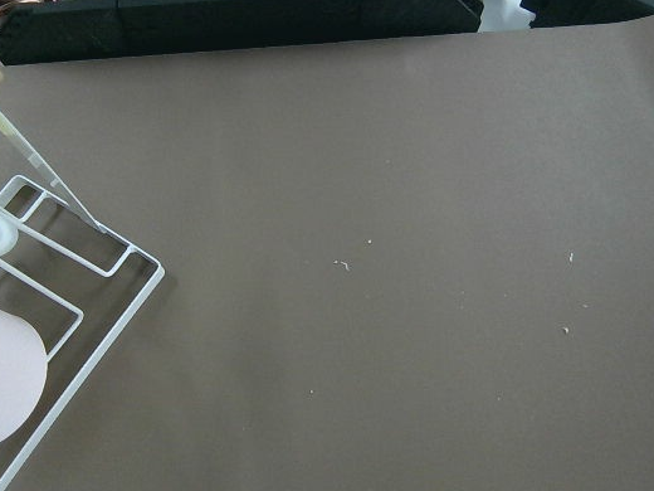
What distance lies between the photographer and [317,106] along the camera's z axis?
0.467 meters

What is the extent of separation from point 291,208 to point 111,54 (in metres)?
0.200

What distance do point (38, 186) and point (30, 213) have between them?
0.020 metres

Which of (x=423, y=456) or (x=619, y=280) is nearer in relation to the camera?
(x=423, y=456)

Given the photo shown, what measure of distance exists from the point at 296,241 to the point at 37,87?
244 millimetres

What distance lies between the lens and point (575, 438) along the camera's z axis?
38.8cm

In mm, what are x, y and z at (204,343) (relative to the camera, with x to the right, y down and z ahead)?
(-84, 66, 395)

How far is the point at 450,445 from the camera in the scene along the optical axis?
0.382 metres

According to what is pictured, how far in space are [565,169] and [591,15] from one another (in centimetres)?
18.7

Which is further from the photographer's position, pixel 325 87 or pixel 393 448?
pixel 325 87

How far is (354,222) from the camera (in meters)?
0.433

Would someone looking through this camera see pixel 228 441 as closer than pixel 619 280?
Yes

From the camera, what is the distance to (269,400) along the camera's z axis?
384 mm

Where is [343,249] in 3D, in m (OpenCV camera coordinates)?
(0.012, 0.003, 0.425)

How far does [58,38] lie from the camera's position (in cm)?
45.1

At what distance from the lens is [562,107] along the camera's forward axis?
479 mm

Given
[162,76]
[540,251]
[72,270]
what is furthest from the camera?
[162,76]

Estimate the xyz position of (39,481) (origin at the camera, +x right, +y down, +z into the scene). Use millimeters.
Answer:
(-180, 148, 358)

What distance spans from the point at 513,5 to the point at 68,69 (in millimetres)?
455

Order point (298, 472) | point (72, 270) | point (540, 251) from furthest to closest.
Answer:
1. point (540, 251)
2. point (72, 270)
3. point (298, 472)

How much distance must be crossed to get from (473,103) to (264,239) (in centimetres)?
20.2

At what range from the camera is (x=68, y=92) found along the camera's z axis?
1.504ft

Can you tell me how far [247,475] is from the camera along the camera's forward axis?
1.205 ft
